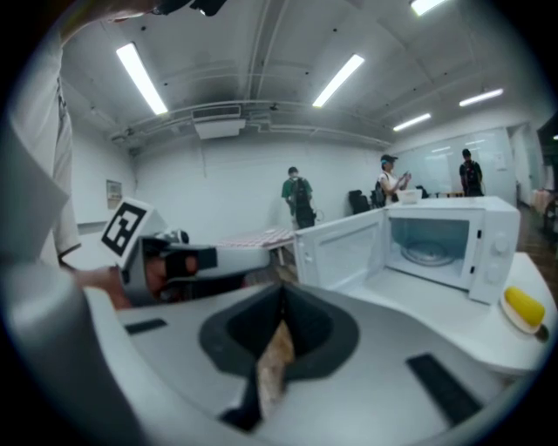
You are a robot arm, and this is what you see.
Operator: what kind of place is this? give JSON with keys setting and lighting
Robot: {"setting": "indoor room with white walls", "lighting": "long ceiling lights"}
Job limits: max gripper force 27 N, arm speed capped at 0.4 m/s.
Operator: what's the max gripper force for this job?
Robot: 27 N
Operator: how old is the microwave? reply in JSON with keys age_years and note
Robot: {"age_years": null, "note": "can't tell the microwave's age from a photo"}
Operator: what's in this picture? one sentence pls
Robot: A wide fisheye view past a gripper shows an open white microwave on a white table, with a yellow object beside it and a few people standing in the back of a white-walled room.
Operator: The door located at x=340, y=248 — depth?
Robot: 0.37 m
